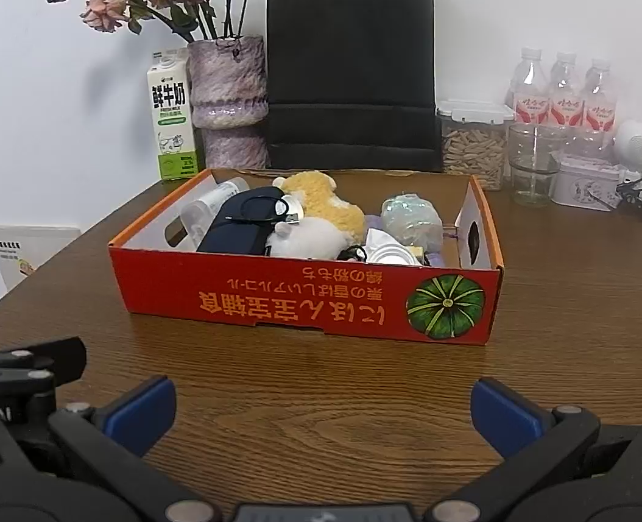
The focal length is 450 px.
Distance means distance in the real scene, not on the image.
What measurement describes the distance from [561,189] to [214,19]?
24.24 inches

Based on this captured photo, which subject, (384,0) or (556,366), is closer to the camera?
(556,366)

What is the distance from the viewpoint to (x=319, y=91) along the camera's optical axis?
2.108 ft

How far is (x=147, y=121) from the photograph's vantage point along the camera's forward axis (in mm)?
847

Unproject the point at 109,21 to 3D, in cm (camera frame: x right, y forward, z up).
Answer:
(-31.1, 54.6, 35.3)

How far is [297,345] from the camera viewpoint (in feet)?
1.164

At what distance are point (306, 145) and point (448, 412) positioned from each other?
500mm

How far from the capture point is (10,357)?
122 mm

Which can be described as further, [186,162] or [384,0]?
[186,162]

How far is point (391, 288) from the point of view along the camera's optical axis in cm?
32.8

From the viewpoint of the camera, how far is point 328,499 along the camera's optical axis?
0.230m

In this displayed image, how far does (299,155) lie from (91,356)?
0.453 meters

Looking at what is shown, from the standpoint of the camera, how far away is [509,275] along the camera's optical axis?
43.5 centimetres

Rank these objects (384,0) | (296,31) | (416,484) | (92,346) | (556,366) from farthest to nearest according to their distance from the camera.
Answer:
(296,31) → (384,0) → (92,346) → (556,366) → (416,484)

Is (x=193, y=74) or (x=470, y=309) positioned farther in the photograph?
(x=193, y=74)

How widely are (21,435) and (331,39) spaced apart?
644 mm

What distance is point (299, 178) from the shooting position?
467 millimetres

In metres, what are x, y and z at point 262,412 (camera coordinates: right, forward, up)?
(-0.039, 0.292, -0.102)

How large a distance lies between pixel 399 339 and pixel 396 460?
0.117 meters

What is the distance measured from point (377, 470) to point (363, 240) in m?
0.256

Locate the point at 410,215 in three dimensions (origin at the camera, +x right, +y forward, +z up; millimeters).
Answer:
(89, 441, 45)

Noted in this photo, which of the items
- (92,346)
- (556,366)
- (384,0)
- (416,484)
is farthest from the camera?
(384,0)

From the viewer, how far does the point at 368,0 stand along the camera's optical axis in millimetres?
563
